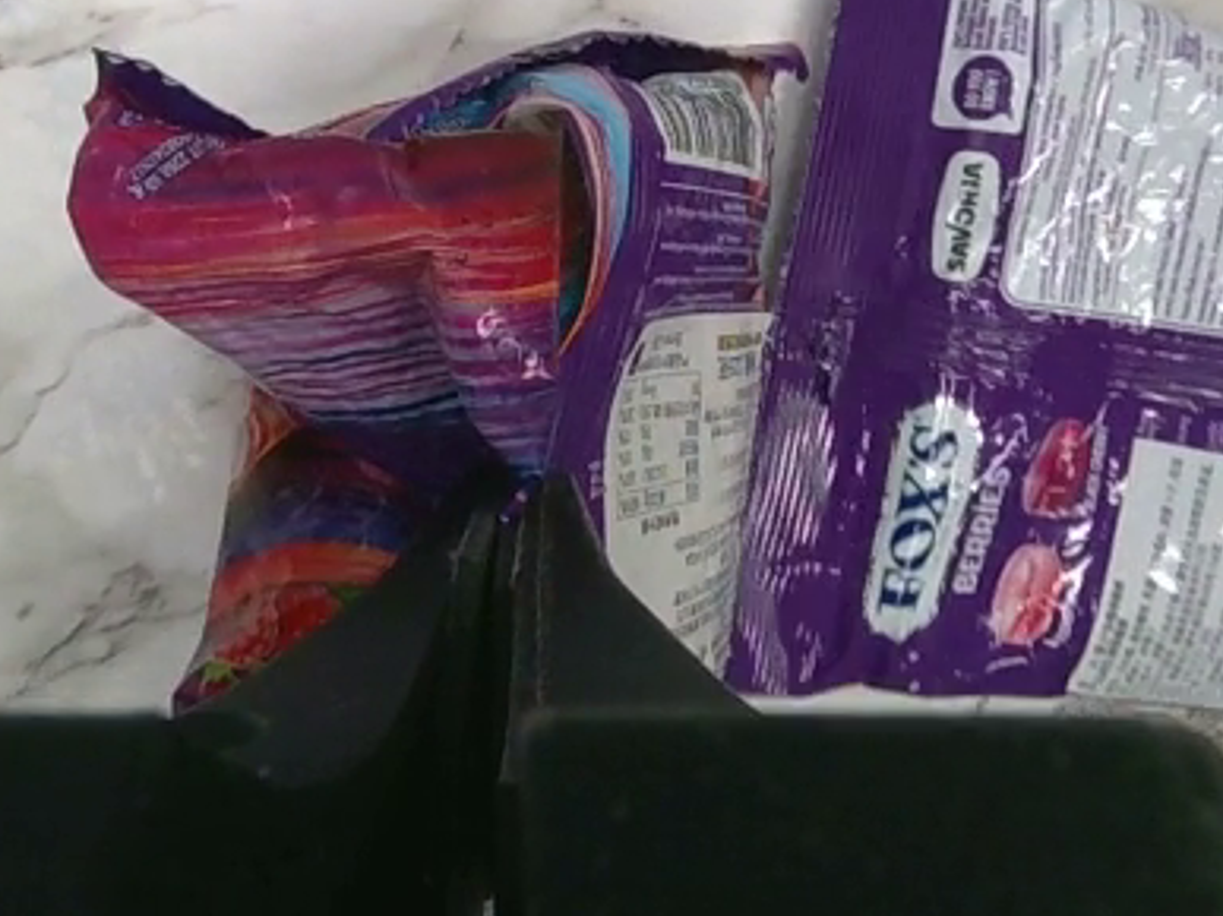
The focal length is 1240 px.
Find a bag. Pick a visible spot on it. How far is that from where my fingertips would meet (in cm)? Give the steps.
Where the fingertips would meet: pixel (510, 499), depth ≈ 14.9 cm
Bag: pixel (1117, 431), depth ≈ 21.6 cm
Ahead = object depth - fingertip depth = 21.6 - 14.9 = 6.7 cm
Right of the fingertips ≈ 10.3 cm
Down from the fingertips ≈ -0.3 cm
Distance = √(ahead² + right² + down²) = √(6.7² + 10.3² + (-0.3)²) = 12.3 cm
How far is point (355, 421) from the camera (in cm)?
14.7
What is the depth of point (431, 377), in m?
0.138
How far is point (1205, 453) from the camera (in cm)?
21.8
